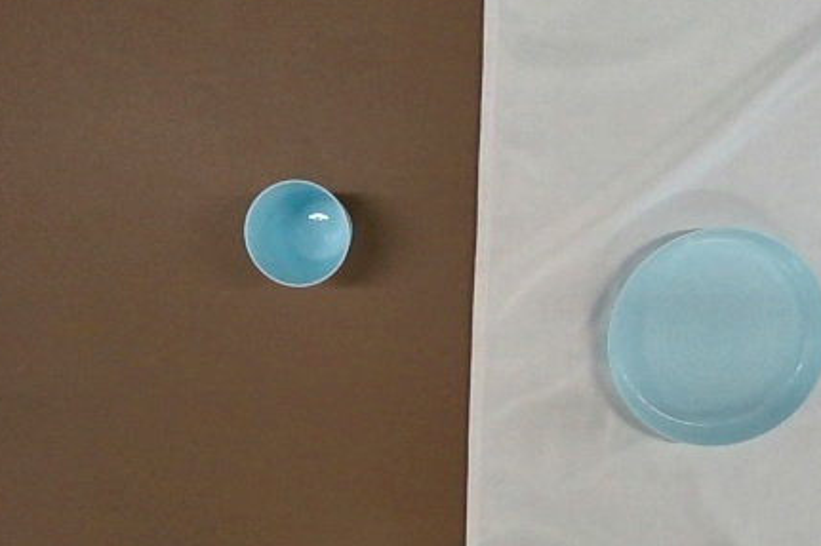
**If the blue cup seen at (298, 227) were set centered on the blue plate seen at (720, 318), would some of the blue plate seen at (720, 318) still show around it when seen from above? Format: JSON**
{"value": "yes"}

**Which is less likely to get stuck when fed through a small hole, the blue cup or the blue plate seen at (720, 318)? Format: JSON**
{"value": "the blue cup"}

